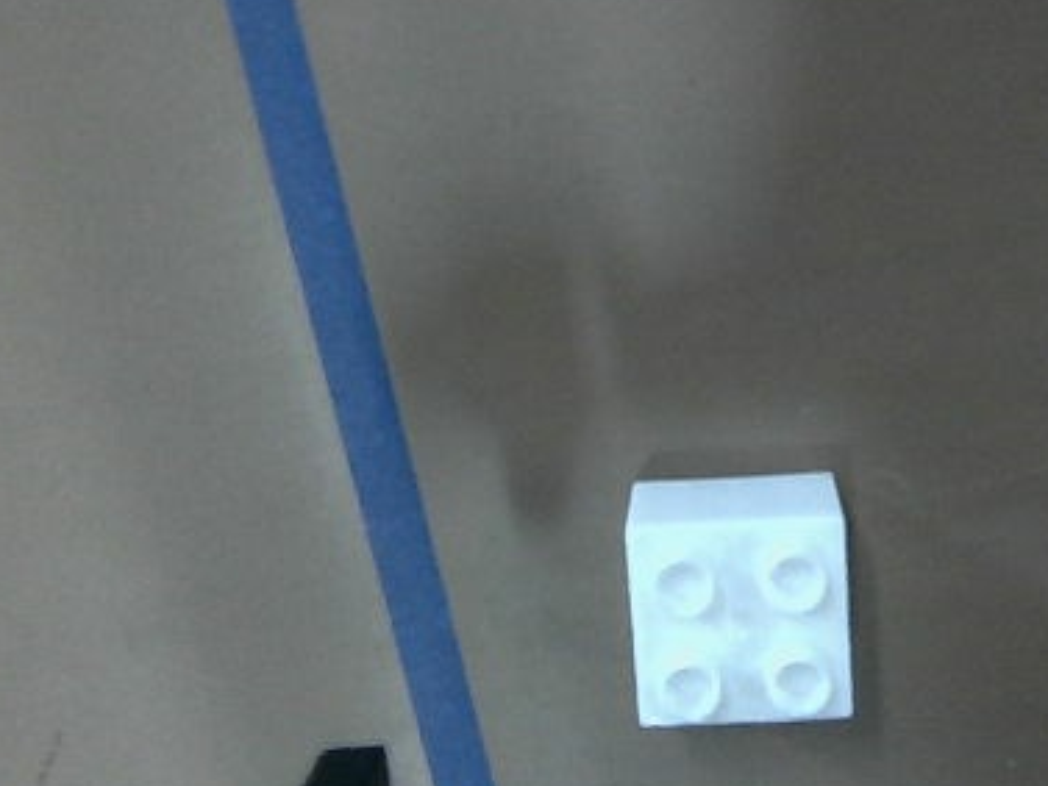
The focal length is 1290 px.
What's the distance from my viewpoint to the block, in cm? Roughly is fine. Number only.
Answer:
19
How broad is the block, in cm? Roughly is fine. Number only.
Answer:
3
